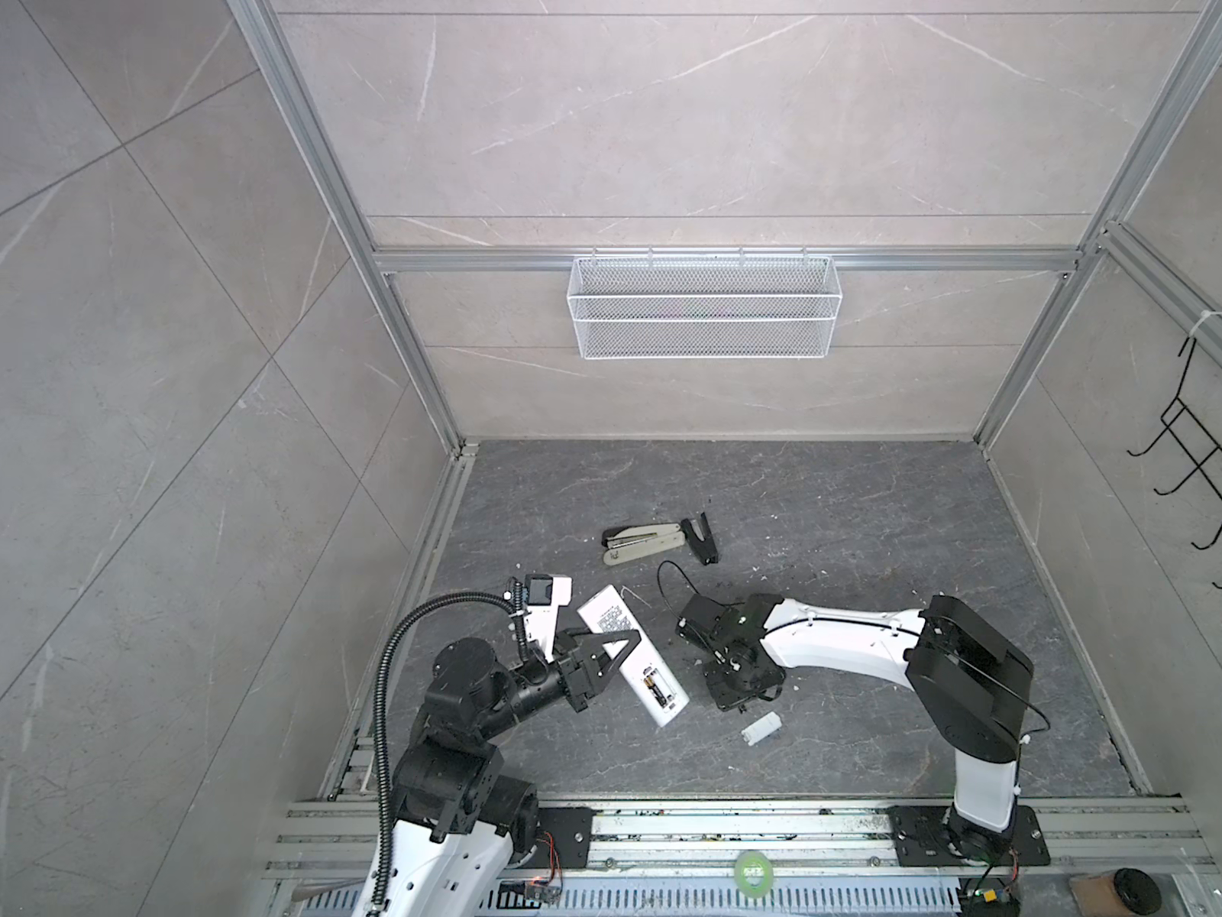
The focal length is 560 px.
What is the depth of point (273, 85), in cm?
73.2
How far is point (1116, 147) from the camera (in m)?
0.820
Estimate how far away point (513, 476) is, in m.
1.167
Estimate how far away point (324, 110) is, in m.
0.779
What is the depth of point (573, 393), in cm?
116.6
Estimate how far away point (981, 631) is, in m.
0.510
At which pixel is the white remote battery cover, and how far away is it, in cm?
(764, 727), 84.6 cm
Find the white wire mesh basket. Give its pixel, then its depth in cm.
(615, 315), 89.8 cm
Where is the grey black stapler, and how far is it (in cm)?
(624, 542), 103.0 cm
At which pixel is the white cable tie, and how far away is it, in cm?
(1206, 314), 70.9 cm
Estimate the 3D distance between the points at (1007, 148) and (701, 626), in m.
0.819
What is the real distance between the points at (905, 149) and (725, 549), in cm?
70.1
